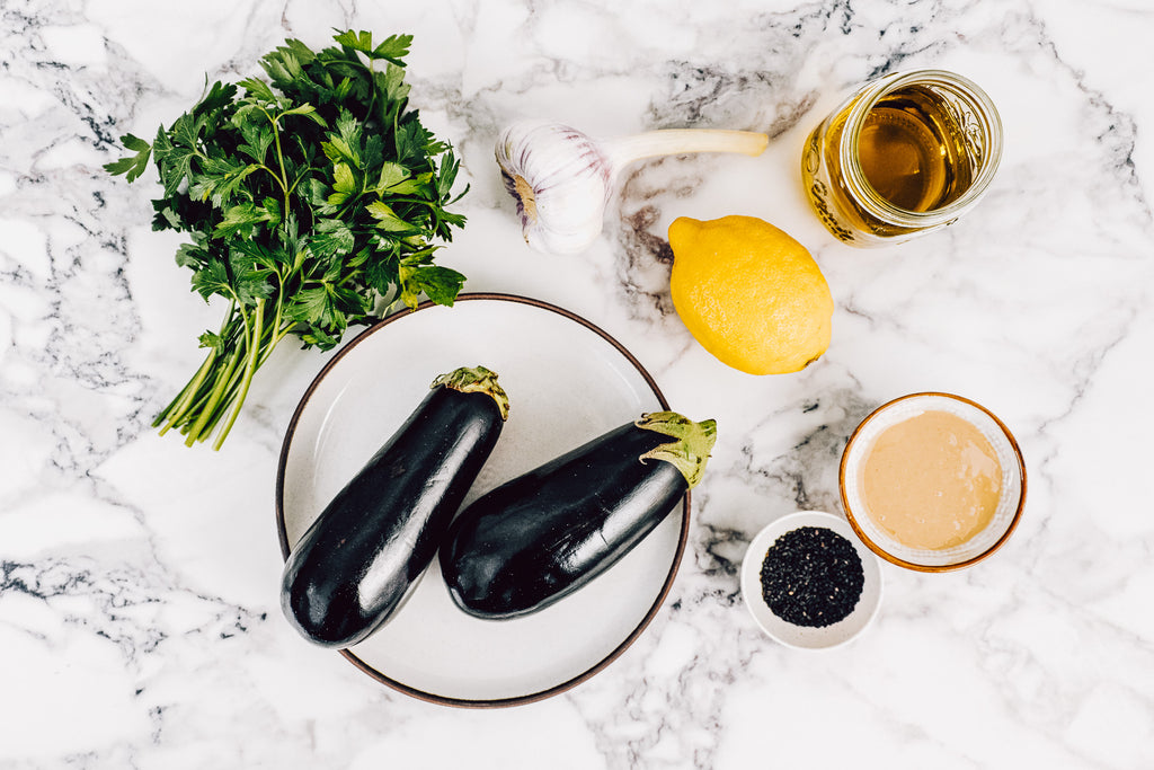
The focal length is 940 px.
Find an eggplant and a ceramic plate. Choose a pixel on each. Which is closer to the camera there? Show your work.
Eggplant: at (391, 514), depth ≈ 44.8 cm
Ceramic plate: at (536, 430), depth ≈ 51.0 cm
Comparison: 44.8 < 51.0
Closer: eggplant
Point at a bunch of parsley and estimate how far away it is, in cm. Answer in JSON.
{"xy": [299, 208], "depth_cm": 44.1}
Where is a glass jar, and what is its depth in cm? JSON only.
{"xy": [903, 157], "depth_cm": 49.1}
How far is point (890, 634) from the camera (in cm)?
54.1
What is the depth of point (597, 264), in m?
0.524
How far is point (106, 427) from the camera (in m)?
0.524
